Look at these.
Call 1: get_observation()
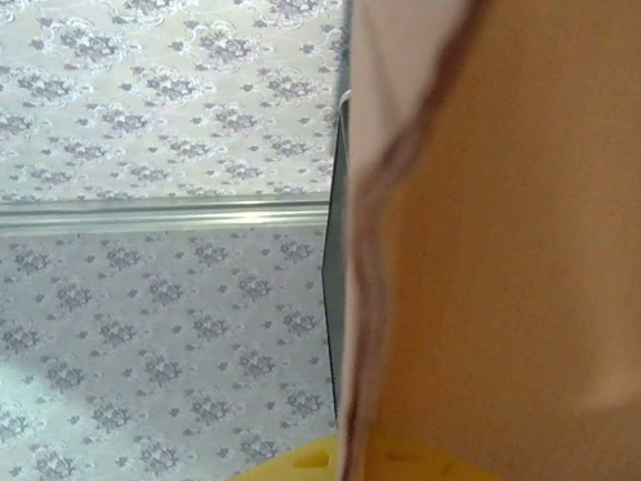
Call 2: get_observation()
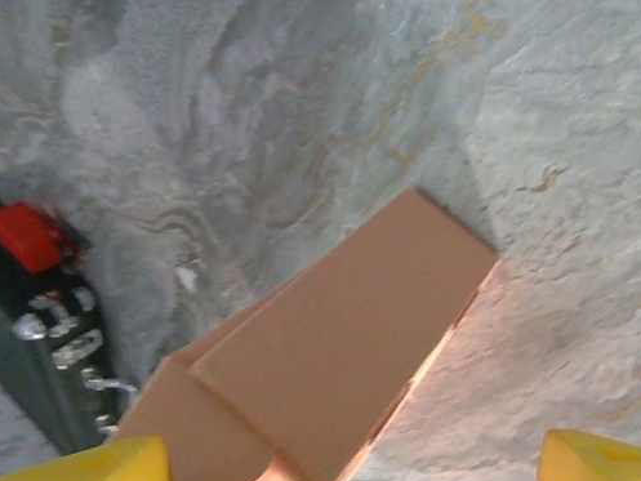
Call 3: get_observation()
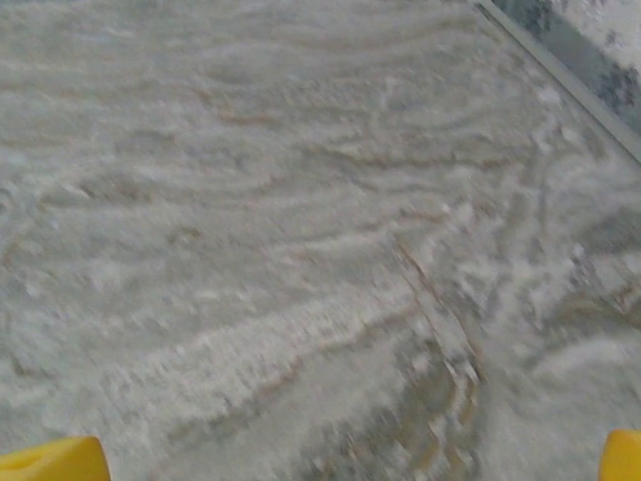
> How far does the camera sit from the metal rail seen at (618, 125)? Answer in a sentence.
The metal rail seen at (618, 125) sits 29.1 centimetres from the camera.
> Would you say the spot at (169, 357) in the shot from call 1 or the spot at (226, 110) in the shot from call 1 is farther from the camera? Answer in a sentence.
Between the spot at (169, 357) in the shot from call 1 and the spot at (226, 110) in the shot from call 1, the greater distance from the camera belongs to the spot at (169, 357) in the shot from call 1.
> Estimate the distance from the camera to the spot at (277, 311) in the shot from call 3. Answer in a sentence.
The camera is separated from the spot at (277, 311) in the shot from call 3 by 20.6 centimetres.
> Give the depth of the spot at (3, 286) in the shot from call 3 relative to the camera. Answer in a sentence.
The camera depth at the spot at (3, 286) in the shot from call 3 is 21.7 centimetres.
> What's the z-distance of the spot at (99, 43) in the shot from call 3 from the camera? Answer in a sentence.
The camera sees the spot at (99, 43) in the shot from call 3 at a depth of 35.4 centimetres.
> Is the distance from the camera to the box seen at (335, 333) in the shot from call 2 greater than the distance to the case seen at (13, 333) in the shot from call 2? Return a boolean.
false
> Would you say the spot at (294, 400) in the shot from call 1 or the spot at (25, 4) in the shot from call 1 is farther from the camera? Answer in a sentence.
Depth comparison of the spot at (294, 400) in the shot from call 1 and the spot at (25, 4) in the shot from call 1: the farther is the spot at (294, 400) in the shot from call 1.
